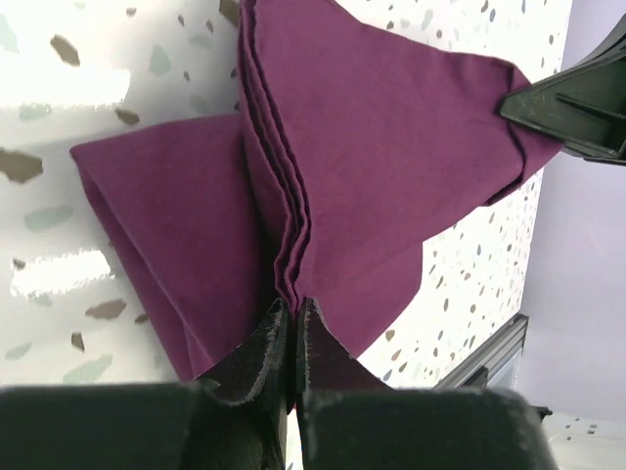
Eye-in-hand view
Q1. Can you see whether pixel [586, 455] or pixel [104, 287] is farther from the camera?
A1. pixel [586, 455]

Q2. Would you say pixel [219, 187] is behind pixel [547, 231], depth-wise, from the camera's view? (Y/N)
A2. N

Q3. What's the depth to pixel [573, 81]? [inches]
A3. 9.5 inches

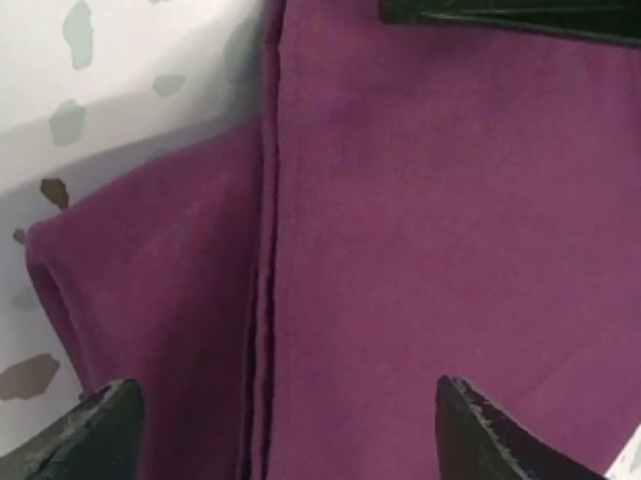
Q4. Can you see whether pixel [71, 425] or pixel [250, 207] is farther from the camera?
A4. pixel [250, 207]

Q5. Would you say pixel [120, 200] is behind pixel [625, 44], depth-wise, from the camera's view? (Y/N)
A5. N

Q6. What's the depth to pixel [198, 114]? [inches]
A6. 9.1 inches

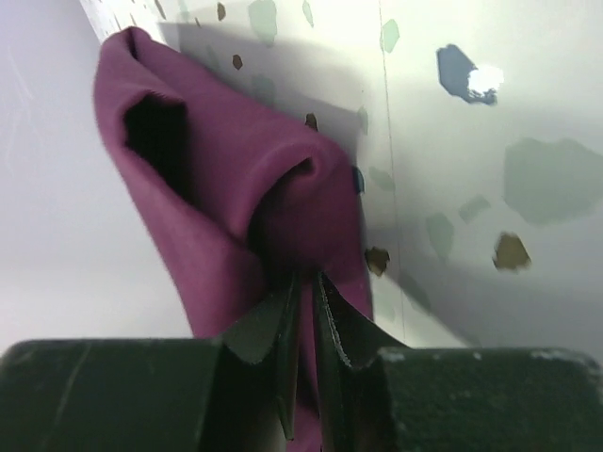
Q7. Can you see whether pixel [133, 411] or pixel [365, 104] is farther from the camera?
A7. pixel [365, 104]

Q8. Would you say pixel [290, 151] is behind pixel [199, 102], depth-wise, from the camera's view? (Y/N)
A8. N

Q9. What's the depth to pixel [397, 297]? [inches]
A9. 5.8 inches

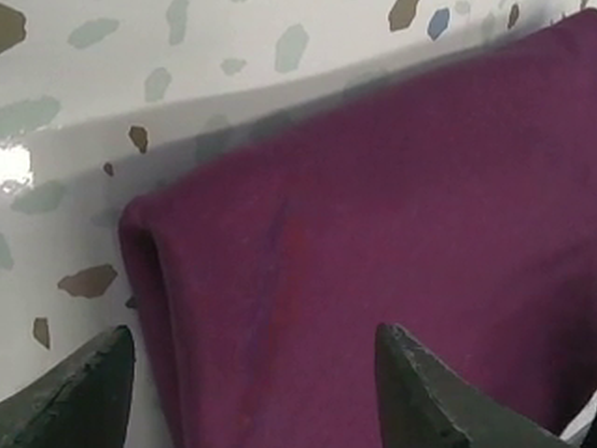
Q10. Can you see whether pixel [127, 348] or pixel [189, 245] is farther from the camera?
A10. pixel [189, 245]

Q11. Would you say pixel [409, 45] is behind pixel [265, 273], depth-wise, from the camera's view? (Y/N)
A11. Y

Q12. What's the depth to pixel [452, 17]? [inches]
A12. 12.9 inches

